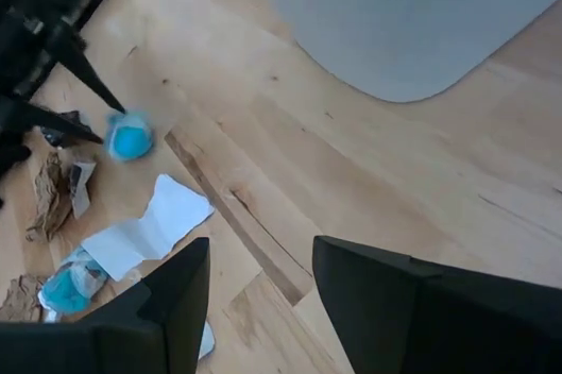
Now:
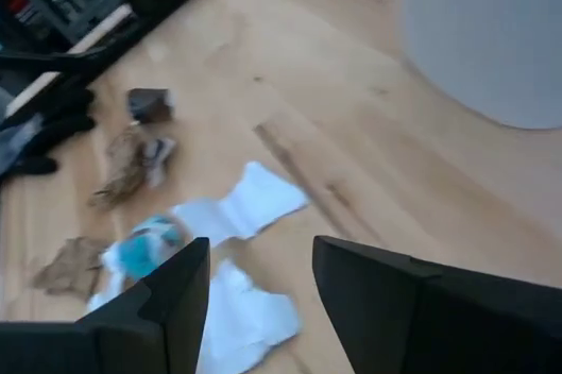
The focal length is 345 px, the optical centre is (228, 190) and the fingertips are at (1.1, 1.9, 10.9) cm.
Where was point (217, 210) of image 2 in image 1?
[135, 231]
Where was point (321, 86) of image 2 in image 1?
[221, 81]
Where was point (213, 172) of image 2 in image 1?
[132, 190]
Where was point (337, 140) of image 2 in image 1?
[237, 139]
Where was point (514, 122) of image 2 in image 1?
[390, 97]
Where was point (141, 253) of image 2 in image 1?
[67, 288]
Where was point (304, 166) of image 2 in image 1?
[209, 171]
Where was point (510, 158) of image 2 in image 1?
[389, 137]
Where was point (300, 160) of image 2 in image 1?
[205, 166]
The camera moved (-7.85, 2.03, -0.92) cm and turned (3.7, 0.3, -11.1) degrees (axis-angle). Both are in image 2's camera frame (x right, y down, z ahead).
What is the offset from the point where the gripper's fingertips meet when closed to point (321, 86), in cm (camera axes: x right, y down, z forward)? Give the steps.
In image 1: (221, 81)
Lens distortion: small
Corrected for the turn = (221, 81) rotated by (-3.7, -0.3, 11.1) degrees = (238, 105)
Shift in x = 238 - 321 = -83 px
Pixels from centre = 238 - 228 = 10 px
Depth = (focal length * move right - pixels from centre * move ahead) / shift = (345 * (-7.85) - 10 * (-0.92)) / (-83) = (-2708.25 - (-9.2)) / (-83) = -2699.05 / (-83) = 32.5 cm
Right of the camera = (x - centre x) * depth / focal length = (321 - 228) * 32.5 / 345 = 8.8 cm
Down from the camera = (y - centre y) * depth / focal length = (86 - 190) * 32.5 / 345 = -9.8 cm
From the fingertips = (right, down, depth) - fingertips = (8.8, -9.8, 32.5) - (1.1, 1.9, 10.9) = (7.7, -11.7, 21.6) cm
Between the fingers? no
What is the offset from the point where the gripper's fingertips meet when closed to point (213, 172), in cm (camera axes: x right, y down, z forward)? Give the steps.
In image 1: (132, 190)
Lens distortion: small
Corrected for the turn = (132, 190) rotated by (-3.7, -0.3, 11.1) degrees = (130, 193)
Shift in x = 130 - 213 = -83 px
Pixels from centre = 130 - 228 = -98 px
Depth = (focal length * move right - pixels from centre * move ahead) / shift = (345 * (-7.85) - (-98) * (-0.92)) / (-83) = (-2708.25 - 90.16) / (-83) = -2798.41 / (-83) = 33.7 cm
Right of the camera = (x - centre x) * depth / focal length = (213 - 228) * 33.7 / 345 = -1.5 cm
Down from the camera = (y - centre y) * depth / focal length = (172 - 190) * 33.7 / 345 = -1.8 cm
From the fingertips = (right, down, depth) - fingertips = (-1.5, -1.8, 33.7) - (1.1, 1.9, 10.9) = (-2.6, -3.7, 22.8) cm
Between the fingers? no
